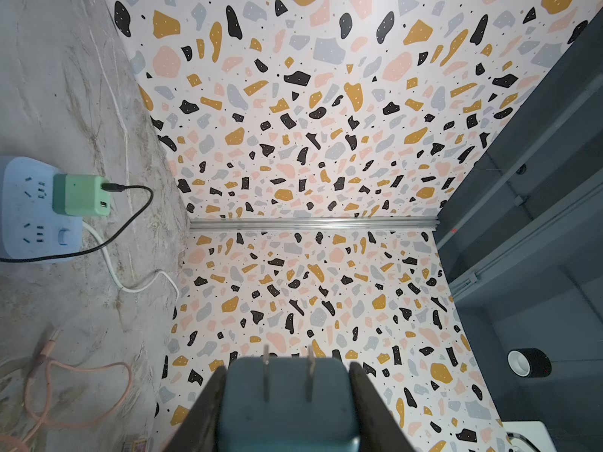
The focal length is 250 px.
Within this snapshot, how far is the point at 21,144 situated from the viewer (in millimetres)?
248

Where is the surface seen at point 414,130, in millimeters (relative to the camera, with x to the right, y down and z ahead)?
(310, -246, 739)

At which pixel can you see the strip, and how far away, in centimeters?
[15,208], 21.2 centimeters

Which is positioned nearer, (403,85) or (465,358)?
(403,85)

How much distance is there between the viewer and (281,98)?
2.013 ft

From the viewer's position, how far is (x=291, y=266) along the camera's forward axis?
2.928 feet

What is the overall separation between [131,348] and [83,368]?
14.0 cm

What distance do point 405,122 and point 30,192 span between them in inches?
29.99

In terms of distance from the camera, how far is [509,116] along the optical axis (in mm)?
742

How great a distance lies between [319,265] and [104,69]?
0.744m

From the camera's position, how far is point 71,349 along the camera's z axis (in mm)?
305

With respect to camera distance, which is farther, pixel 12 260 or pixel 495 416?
pixel 495 416

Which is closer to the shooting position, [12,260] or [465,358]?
[12,260]

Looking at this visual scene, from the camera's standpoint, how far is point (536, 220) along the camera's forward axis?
2270 mm

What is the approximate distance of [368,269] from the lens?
949 millimetres

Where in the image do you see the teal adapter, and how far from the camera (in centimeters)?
[287,415], 7.0 centimeters

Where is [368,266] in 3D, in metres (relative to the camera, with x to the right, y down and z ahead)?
(0.242, 0.143, 0.954)

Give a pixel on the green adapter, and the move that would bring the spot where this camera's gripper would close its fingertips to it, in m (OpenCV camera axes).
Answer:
(79, 195), offset (-0.229, -0.084, 0.160)

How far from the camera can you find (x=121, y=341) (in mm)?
421

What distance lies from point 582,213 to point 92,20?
2824 millimetres
